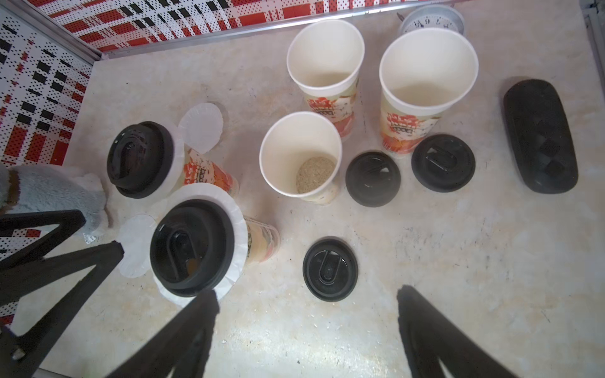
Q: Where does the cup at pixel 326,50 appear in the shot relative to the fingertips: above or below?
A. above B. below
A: A
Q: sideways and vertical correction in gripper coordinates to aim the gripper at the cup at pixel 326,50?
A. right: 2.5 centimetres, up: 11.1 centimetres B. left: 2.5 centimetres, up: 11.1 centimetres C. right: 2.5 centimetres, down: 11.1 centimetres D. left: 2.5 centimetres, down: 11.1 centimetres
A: A
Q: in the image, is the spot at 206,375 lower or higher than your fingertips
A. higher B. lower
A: B
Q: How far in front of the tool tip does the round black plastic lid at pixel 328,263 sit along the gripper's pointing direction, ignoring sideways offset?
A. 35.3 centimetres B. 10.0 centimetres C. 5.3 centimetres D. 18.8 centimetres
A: D
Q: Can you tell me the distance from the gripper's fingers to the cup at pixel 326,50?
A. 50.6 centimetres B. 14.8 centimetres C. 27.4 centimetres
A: C
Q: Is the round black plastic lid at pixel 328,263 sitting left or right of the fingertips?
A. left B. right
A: B
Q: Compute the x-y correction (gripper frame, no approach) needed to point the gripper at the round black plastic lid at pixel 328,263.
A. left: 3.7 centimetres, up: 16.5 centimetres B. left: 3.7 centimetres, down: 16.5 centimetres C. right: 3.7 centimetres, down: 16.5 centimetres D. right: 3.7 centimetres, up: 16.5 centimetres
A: C
